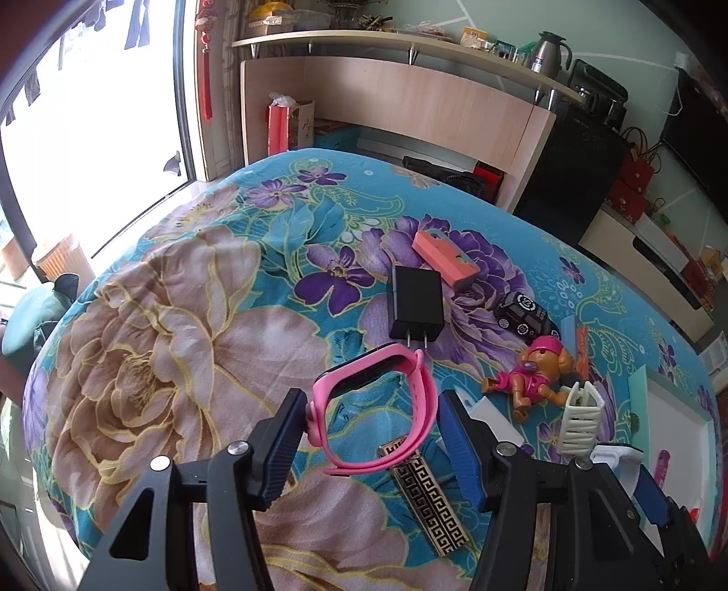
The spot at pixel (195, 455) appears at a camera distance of 13.4 cm.
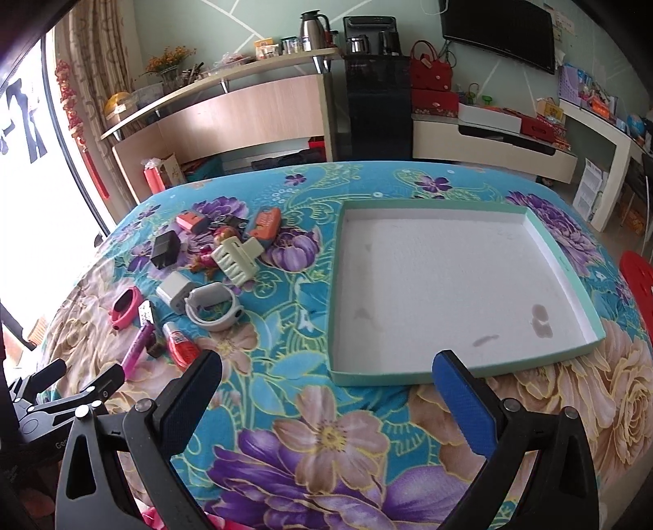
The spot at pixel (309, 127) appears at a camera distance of 128.1 cm.
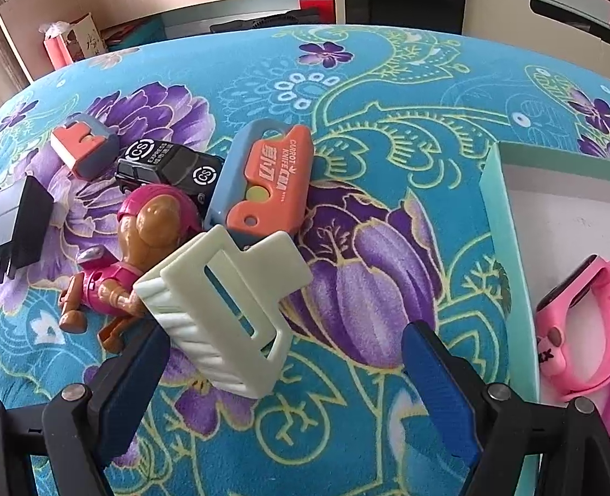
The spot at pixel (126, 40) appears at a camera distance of 106.8 cm.
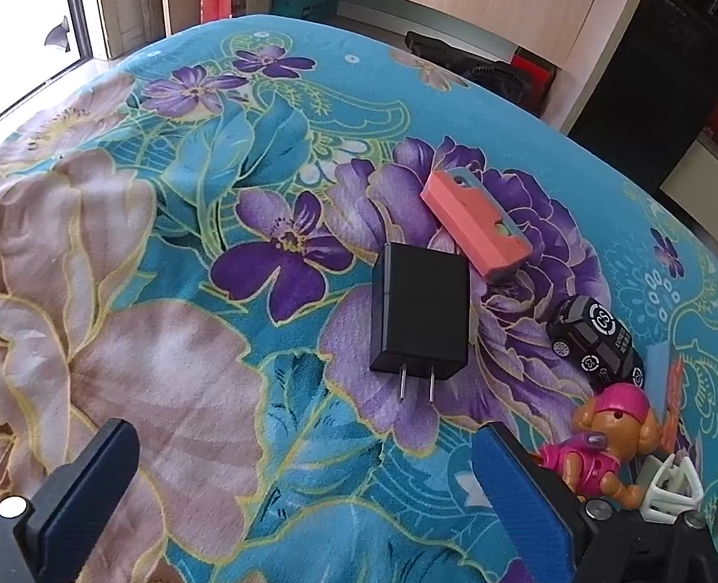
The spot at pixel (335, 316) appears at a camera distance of 18.1 cm.
